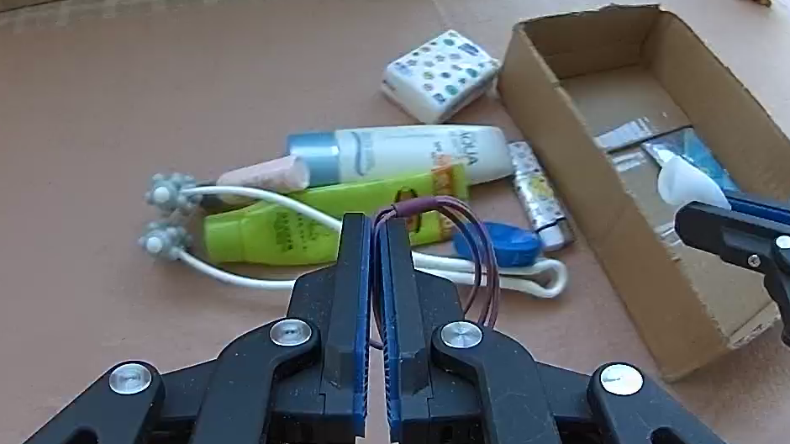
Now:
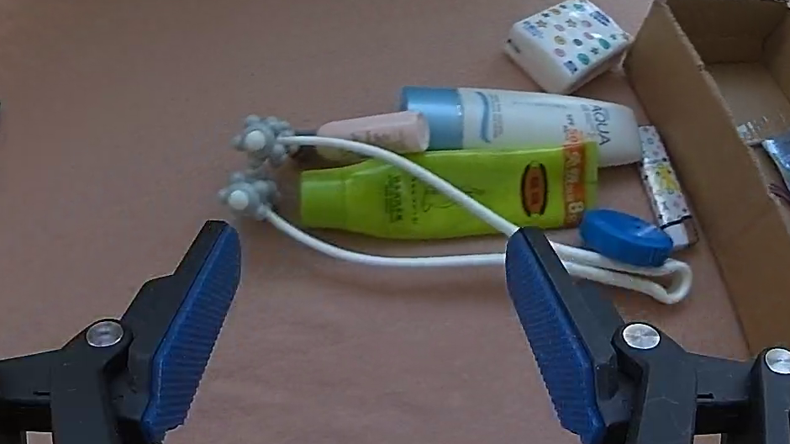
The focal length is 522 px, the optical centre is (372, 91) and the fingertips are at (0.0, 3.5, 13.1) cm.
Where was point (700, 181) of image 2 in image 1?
[571, 185]
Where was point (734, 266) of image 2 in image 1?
[610, 258]
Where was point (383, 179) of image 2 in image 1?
[272, 216]
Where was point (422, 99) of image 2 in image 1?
[303, 144]
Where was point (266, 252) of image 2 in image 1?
[181, 286]
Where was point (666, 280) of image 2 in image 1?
[541, 277]
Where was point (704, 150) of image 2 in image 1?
[569, 158]
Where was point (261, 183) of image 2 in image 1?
[172, 229]
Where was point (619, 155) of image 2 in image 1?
[490, 171]
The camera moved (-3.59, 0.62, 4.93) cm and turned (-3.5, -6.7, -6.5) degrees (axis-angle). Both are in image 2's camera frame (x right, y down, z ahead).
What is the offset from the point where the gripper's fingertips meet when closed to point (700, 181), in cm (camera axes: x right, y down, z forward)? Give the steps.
In image 1: (571, 185)
Lens distortion: too large to triangulate
Depth ≈ 27.5 cm
Right of the camera ≈ 20.4 cm
Down from the camera ≈ 5.6 cm
From the fingertips = (right, down, depth) − fingertips = (20.4, 5.6, 27.5) − (0.0, 3.5, 13.1) = (20.4, 2.1, 14.4) cm
Between the fingers? no
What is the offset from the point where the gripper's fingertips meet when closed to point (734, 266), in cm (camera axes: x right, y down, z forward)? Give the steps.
In image 1: (610, 258)
Lens distortion: too large to triangulate
Depth ≈ 24.1 cm
Right of the camera ≈ 21.4 cm
Down from the camera ≈ 10.4 cm
From the fingertips = (right, down, depth) − fingertips = (21.4, 10.4, 24.1) − (0.0, 3.5, 13.1) = (21.4, 6.9, 11.0) cm
Between the fingers? no
